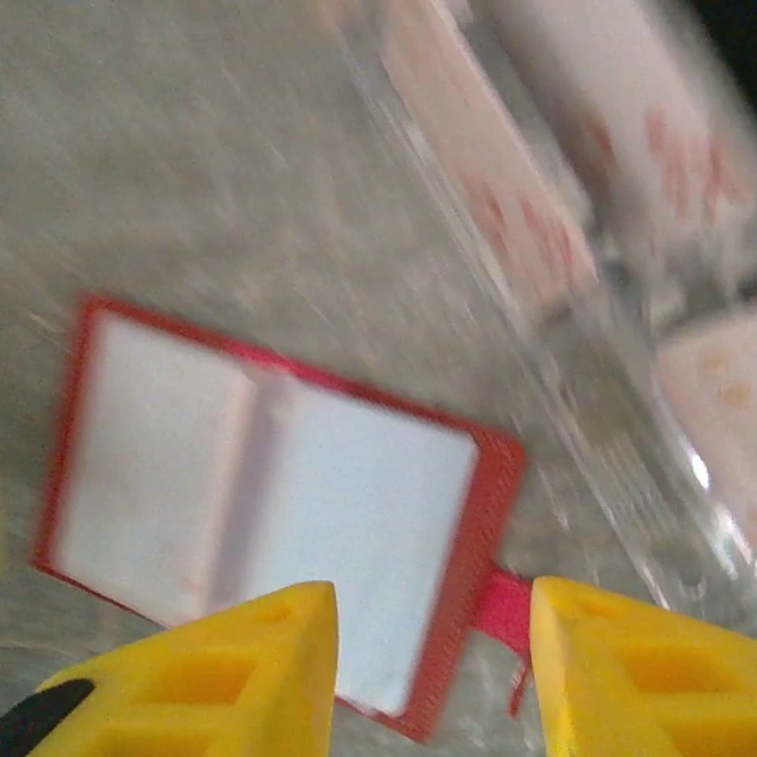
TCP to the credit cards at (510, 213) along tool axis	3 inches
gripper approach distance the open card holder at (273, 497)	4 inches
L/R offset from the fingertips to the open card holder at (273, 497)	2 inches to the left
